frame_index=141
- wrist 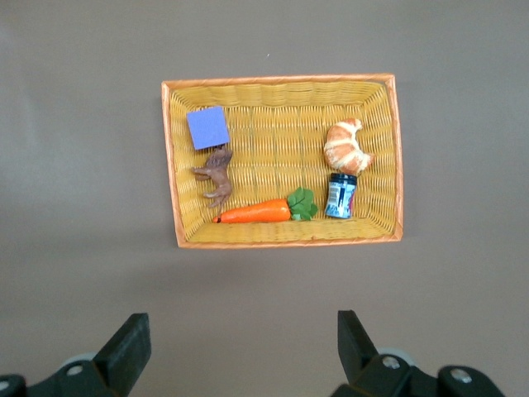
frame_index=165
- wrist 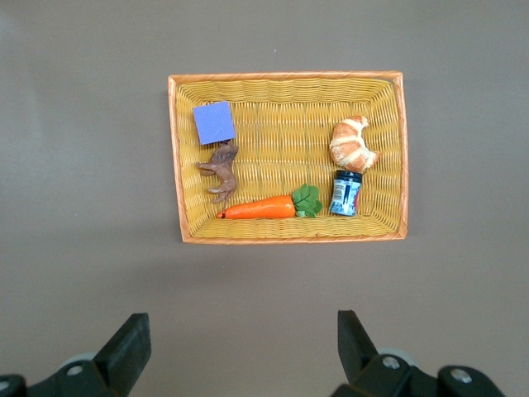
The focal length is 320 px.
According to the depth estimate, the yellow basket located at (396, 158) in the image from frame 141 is 548 millimetres from the camera.
